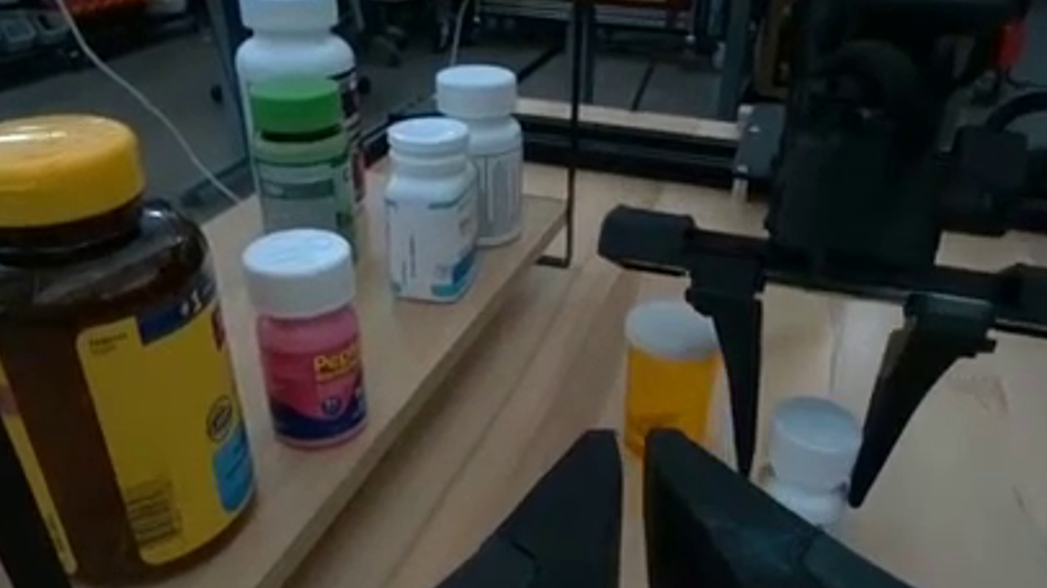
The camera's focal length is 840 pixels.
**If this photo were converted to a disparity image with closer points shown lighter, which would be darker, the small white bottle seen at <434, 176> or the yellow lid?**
the small white bottle

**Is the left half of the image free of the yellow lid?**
no

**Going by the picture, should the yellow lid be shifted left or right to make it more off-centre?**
left

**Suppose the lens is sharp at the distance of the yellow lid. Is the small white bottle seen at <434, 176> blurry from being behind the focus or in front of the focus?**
behind the focus

